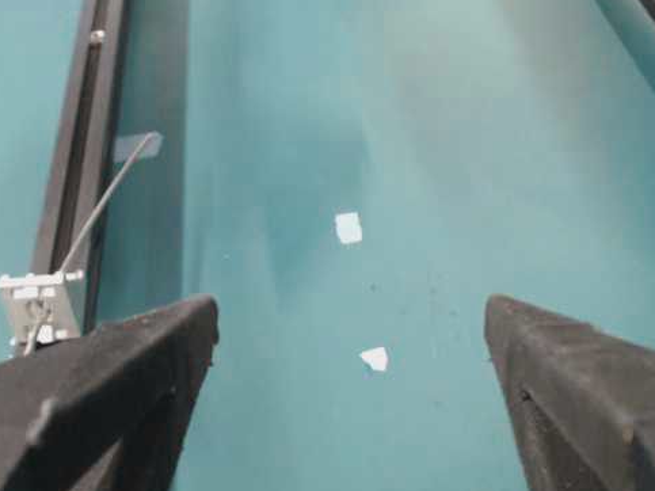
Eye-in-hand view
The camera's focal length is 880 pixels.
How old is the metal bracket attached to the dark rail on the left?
The age of the bracket cannot be determined from the photo.
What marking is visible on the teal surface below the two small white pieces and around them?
Small dark specks
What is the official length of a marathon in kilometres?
The official length of a marathon is 42.195 kilometres.
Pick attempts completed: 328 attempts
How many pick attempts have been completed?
A total of 328 pick attempts have been completed.
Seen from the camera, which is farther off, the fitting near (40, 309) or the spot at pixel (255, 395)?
The spot at pixel (255, 395)
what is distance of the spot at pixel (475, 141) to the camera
About 41.9 cm
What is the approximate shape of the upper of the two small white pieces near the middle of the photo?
Roughly rectangular
